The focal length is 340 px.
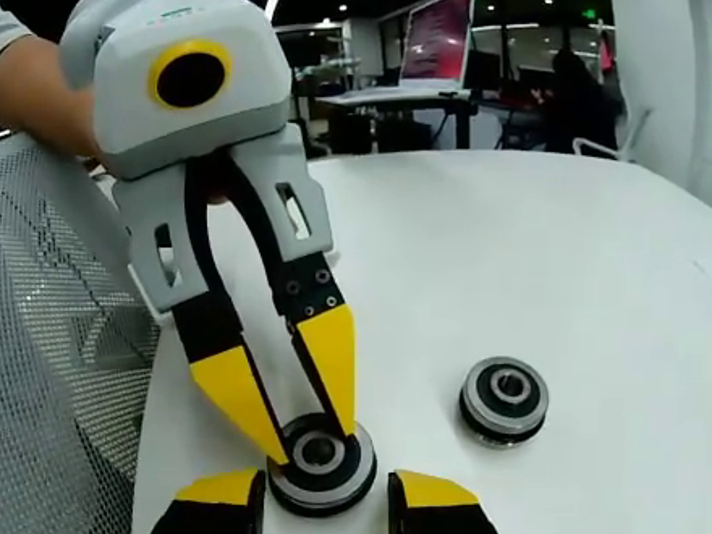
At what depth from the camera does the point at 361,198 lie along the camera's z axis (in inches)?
15.55

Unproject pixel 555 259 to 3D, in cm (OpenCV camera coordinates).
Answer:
(17.7, -1.1, 26.6)

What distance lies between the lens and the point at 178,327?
10.6 cm

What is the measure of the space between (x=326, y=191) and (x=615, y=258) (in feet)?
1.126

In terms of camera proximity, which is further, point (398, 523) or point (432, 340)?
point (432, 340)

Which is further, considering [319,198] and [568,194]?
[568,194]

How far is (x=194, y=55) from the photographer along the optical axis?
0.083 meters

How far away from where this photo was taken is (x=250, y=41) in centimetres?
9.1

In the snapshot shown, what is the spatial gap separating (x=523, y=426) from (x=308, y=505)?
9.1 cm

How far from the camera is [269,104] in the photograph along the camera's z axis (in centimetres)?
10.6

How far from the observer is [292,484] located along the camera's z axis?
0.336 feet

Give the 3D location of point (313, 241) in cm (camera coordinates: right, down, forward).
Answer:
(-1.6, -0.9, 12.7)

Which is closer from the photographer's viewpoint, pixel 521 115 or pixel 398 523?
pixel 398 523

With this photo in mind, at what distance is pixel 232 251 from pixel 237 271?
39 millimetres

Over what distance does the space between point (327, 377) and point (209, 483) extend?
0.180ft

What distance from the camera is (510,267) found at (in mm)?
256

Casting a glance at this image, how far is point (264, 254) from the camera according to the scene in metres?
0.138

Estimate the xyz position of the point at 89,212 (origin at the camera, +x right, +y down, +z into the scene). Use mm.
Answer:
(-199, -48, 200)

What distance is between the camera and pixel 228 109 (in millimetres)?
100

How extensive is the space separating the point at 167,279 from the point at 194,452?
0.084 metres

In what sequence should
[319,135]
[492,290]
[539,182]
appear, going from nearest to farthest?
[492,290], [539,182], [319,135]

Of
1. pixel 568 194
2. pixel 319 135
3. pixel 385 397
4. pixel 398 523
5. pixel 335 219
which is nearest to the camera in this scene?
pixel 398 523
